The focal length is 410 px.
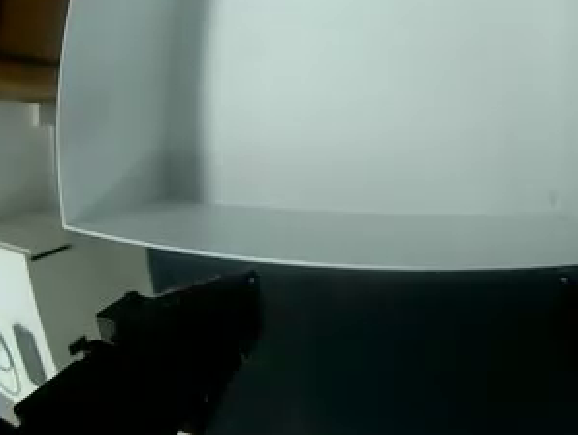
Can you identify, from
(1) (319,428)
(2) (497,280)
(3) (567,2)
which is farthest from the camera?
(1) (319,428)

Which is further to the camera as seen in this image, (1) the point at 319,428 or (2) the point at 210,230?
(1) the point at 319,428

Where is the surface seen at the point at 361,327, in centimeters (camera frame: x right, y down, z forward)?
(6.2, 10.3, 36.9)

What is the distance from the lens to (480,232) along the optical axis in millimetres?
267

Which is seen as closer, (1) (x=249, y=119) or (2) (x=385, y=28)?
(2) (x=385, y=28)

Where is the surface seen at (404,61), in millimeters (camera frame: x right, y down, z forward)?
(92, -128, 309)

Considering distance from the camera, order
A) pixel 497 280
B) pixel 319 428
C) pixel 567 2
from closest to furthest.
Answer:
pixel 567 2 → pixel 497 280 → pixel 319 428

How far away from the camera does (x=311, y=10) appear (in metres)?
0.322

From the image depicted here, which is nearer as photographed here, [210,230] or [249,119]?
[210,230]

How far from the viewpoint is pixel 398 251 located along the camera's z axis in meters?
0.240

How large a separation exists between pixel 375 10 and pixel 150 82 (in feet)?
0.696

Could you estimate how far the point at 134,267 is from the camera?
860mm

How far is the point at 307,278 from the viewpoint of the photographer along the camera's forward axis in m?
0.372

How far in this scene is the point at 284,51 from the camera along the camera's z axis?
336 mm

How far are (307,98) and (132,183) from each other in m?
0.172

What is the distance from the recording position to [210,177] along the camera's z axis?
379 mm

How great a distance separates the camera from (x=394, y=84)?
31.5 cm

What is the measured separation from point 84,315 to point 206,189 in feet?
2.282

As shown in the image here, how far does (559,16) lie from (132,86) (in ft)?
1.235

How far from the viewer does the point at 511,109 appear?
292 mm

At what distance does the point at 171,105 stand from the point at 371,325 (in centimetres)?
27.6

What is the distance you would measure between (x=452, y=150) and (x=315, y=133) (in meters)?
0.117

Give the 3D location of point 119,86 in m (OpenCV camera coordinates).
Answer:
(-0.147, -0.098, 0.309)
